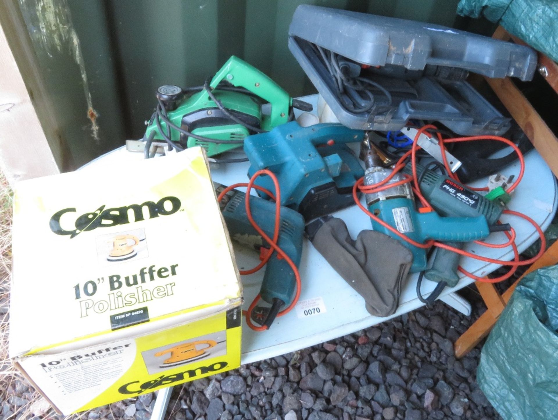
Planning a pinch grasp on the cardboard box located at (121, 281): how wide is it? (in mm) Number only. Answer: 291
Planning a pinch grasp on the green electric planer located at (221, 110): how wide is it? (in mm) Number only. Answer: 133
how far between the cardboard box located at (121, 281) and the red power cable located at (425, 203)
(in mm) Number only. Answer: 493
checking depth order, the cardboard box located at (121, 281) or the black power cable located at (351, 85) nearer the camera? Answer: cardboard box
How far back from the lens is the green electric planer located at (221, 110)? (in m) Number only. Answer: 0.960
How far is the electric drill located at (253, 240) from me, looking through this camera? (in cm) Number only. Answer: 85.0
